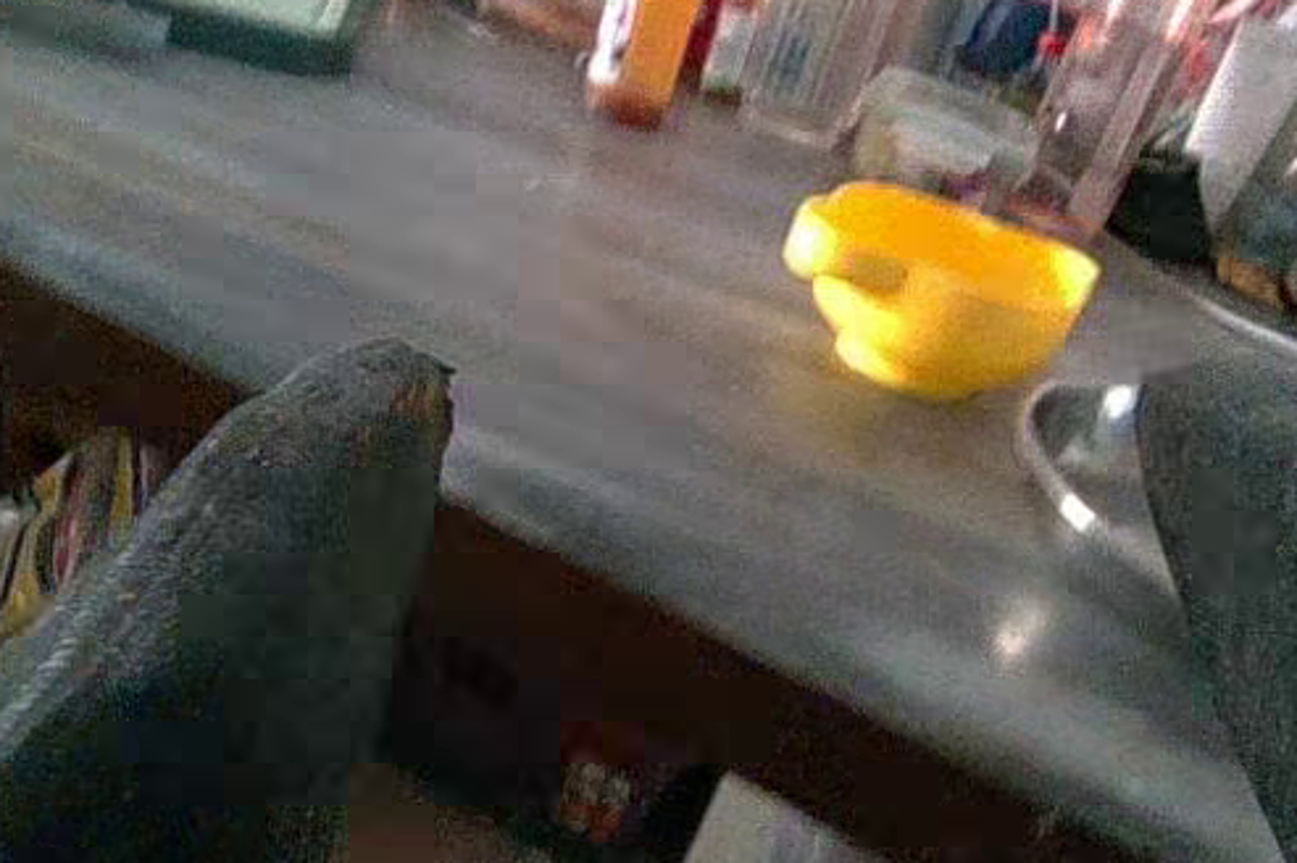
Tell me the distance from the camera to the yellow bowl near (945, 303). Answer in inches. No need to be exact. Answer in a sentence. -> The yellow bowl near (945, 303) lies at roughly 15 inches from the camera.
Test: the yellow bowl near (945, 303) width greater than 8 inches? -> no
